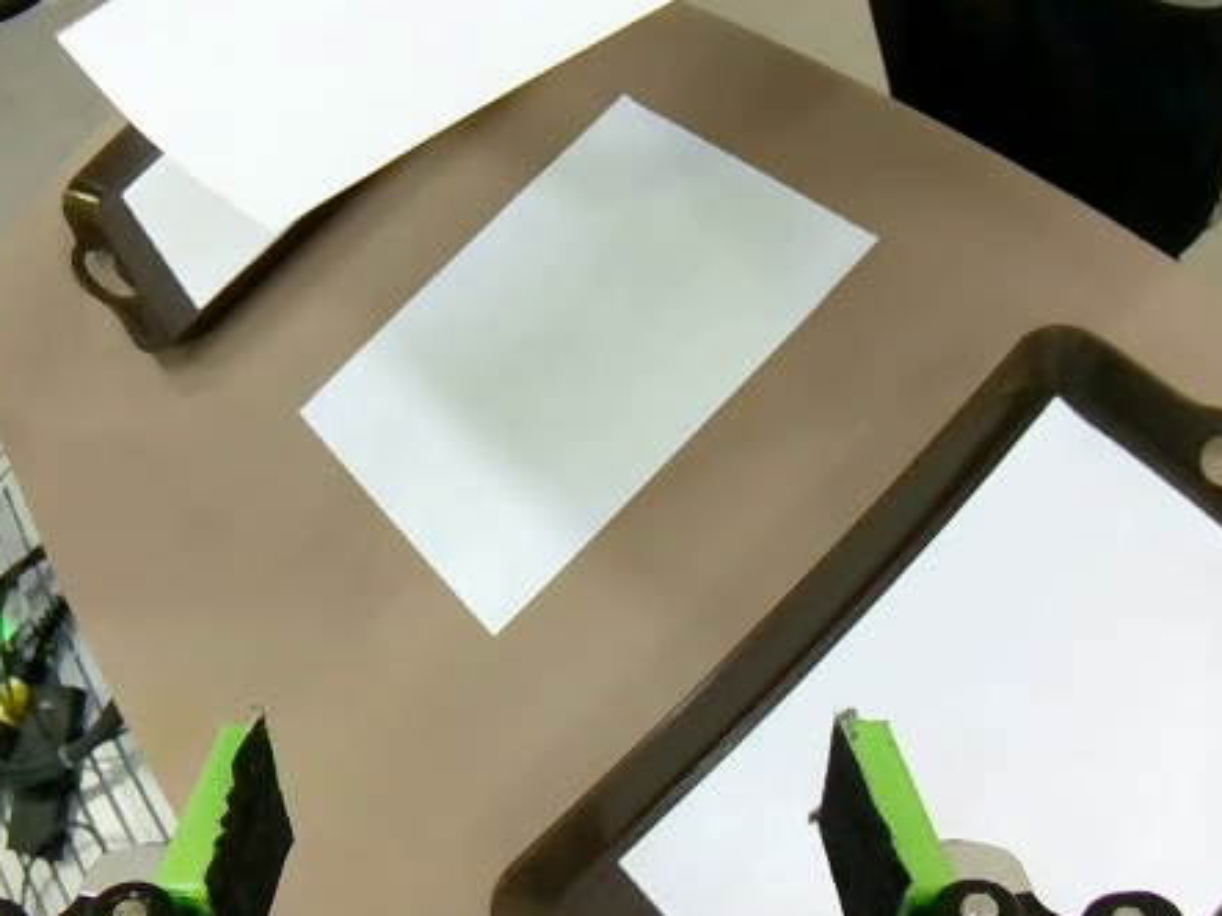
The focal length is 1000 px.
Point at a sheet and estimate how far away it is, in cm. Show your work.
Location: (613, 307)
Opposite edges: (397, 522), (750, 169)
Size in the image = √((750 - 397)² + (522 - 169)²) = 499 px
Physical size ≈ 29.1 cm
Depth = focal length · physical size / size in the image = 1000 · 29.1 / 499 = 58.3 cm
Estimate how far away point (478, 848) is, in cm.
45.1
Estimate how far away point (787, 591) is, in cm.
45.4
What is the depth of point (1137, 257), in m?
0.456
